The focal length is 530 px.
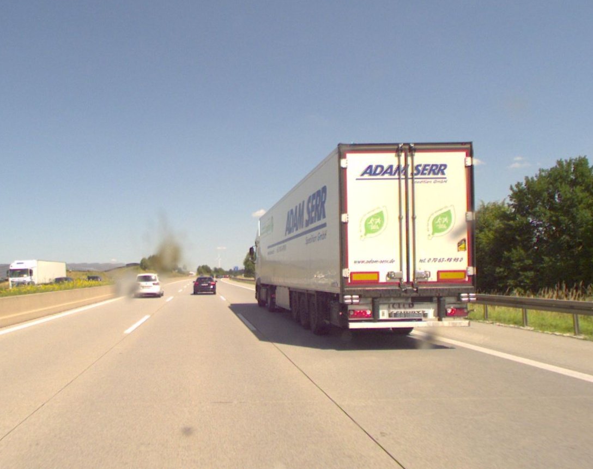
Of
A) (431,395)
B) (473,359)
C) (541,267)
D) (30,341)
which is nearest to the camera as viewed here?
(431,395)

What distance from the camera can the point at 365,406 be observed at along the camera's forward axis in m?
6.11

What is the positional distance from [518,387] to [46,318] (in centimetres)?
1613

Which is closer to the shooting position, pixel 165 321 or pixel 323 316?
pixel 323 316

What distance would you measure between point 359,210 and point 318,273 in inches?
122

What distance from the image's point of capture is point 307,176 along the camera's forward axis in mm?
13581

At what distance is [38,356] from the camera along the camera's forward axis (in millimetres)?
9209

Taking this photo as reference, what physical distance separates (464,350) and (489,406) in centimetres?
454

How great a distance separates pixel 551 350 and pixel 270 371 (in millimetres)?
5713

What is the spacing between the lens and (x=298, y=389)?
22.9 feet

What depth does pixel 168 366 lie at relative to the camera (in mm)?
8402

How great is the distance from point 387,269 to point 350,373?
2271 millimetres

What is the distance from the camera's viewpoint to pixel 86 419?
5198 millimetres

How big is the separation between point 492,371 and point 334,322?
3856 mm

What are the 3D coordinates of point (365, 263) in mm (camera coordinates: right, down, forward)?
(1093, 530, 9664)

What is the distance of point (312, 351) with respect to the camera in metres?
10.4

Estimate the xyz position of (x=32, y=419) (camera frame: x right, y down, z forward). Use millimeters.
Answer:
(-2816, 1943, 5081)

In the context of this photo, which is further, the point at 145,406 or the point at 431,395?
the point at 431,395

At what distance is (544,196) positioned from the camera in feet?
157

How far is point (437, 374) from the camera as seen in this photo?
27.1 ft

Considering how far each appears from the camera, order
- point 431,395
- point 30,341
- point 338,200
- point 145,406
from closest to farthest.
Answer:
1. point 145,406
2. point 431,395
3. point 338,200
4. point 30,341

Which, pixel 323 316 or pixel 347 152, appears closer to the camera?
pixel 347 152

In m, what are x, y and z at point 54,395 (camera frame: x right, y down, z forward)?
(-3.07, 2.01, 6.11)
